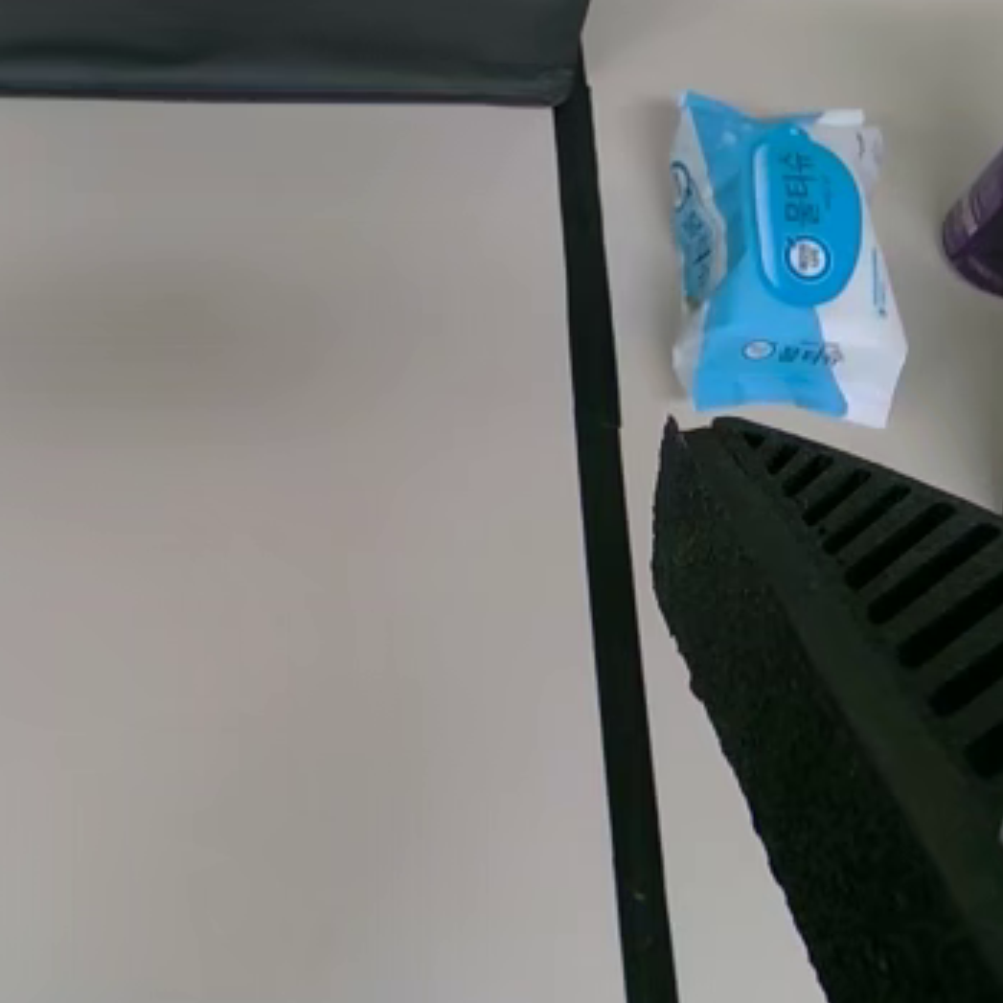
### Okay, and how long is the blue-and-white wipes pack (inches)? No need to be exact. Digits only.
5

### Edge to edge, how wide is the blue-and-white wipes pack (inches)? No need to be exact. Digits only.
3

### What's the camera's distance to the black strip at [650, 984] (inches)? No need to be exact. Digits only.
15

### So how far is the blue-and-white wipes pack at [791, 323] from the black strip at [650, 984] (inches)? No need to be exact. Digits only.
10

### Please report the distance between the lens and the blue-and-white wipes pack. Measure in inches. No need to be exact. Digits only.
17

